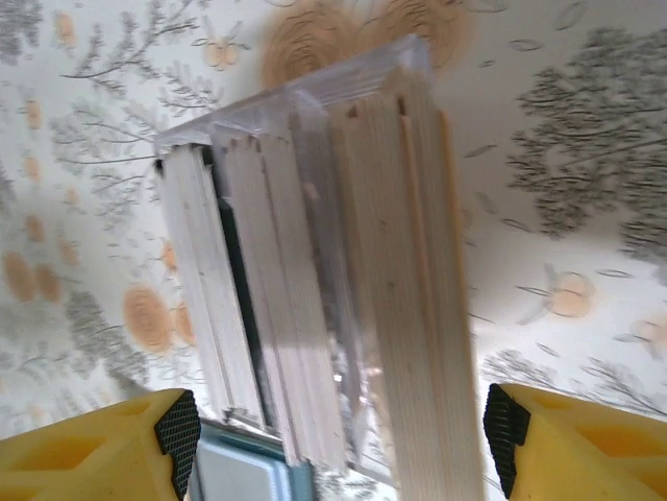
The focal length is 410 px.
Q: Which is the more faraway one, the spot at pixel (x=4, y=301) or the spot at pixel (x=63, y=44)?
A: The spot at pixel (x=4, y=301).
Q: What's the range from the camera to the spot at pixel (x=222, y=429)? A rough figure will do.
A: 23cm.
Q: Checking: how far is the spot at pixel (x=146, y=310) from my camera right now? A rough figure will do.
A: 24cm.
